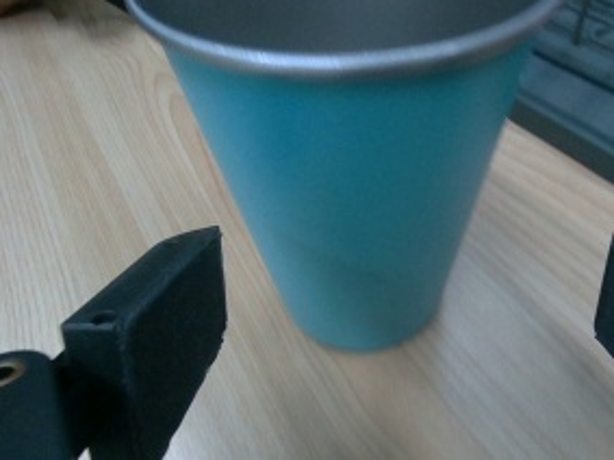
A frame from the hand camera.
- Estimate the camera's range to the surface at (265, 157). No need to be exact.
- 4 in
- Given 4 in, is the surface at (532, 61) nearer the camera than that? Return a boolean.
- false
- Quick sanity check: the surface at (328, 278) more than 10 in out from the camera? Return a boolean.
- false
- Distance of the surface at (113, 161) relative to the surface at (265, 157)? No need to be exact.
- 7 in
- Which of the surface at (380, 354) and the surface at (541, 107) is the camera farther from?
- the surface at (541, 107)
